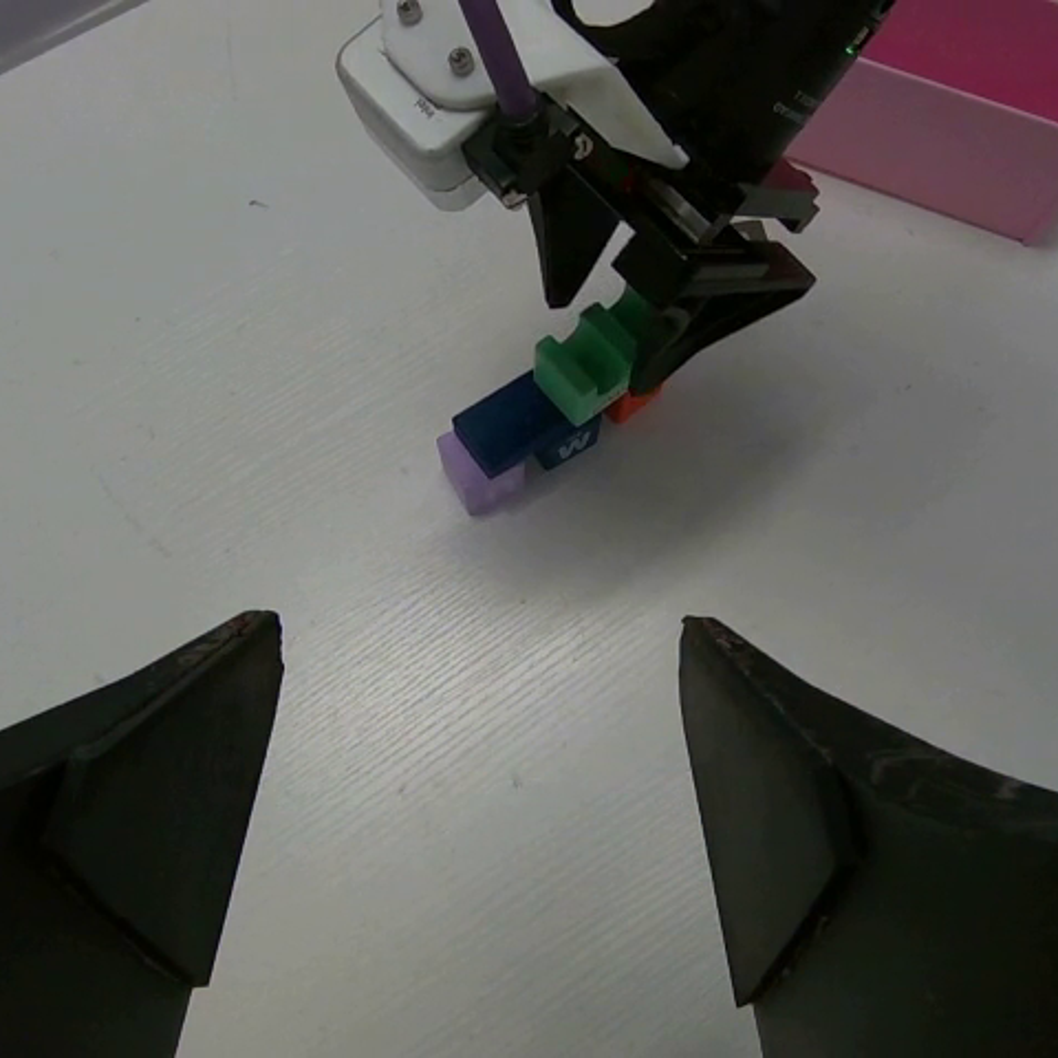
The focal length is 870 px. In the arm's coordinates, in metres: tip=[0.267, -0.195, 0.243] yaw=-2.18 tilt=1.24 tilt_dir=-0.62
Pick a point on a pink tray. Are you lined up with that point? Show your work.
Pink tray: pixel (979, 111)
Where the gripper would land if lowered vertically: (492, 769)
Offset right in the picture ≈ 0.220 m
Offset up in the picture ≈ 0.282 m
Picture right, in the arm's axes = (cos(yaw), sin(yaw)) = (cos(-2.18), sin(-2.18)) = (-0.572, -0.820)
Picture up, in the arm's axes = (-sin(yaw), cos(yaw)) = (0.820, -0.572)
Move = offset right × picture right + offset up × picture up = 0.220 × (-0.572, -0.820) + 0.282 × (0.820, -0.572) = (0.105, -0.342) m
Goal = tip + move = (0.267, -0.195) + (0.105, -0.342) = (0.372, -0.537) m
Distance to move = √(0.105² + (-0.342)²) = 0.358 m
Lined up (within 0.02 m)? 0.358 ≥ 0.02, so no
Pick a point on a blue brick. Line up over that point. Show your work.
Blue brick: pixel (514, 419)
Where the gripper would land if lowered vertically: (492, 769)
Offset right in the picture ≈ 0.009 m
Offset up in the picture ≈ 0.141 m
Picture right, in the arm's axes = (cos(yaw), sin(yaw)) = (cos(-2.18), sin(-2.18)) = (-0.572, -0.820)
Picture up, in the arm's axes = (-sin(yaw), cos(yaw)) = (0.820, -0.572)
Move = offset right × picture right + offset up × picture up = 0.009 × (-0.572, -0.820) + 0.141 × (0.820, -0.572) = (0.110, -0.088) m
Goal = tip + move = (0.267, -0.195) + (0.110, -0.088) = (0.377, -0.283) m
Distance to move = √(0.110² + (-0.088)²) = 0.141 m
Already lined up (within 0.02 m)? 0.141 ≥ 0.02, so no
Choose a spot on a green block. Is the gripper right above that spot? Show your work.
Green block: pixel (583, 373)
Where the gripper would land if lowered vertically: (492, 769)
Offset right in the picture ≈ 0.036 m
Offset up in the picture ≈ 0.146 m
Picture right, in the arm's axes = (cos(yaw), sin(yaw)) = (cos(-2.18), sin(-2.18)) = (-0.572, -0.820)
Picture up, in the arm's axes = (-sin(yaw), cos(yaw)) = (0.820, -0.572)
Move = offset right × picture right + offset up × picture up = 0.036 × (-0.572, -0.820) + 0.146 × (0.820, -0.572) = (0.099, -0.113) m
Goal = tip + move = (0.267, -0.195) + (0.099, -0.113) = (0.366, -0.308) m
Distance to move = √(0.099² + (-0.113)²) = 0.150 m
Lined up (within 0.02 m)? 0.150 ≥ 0.02, so no
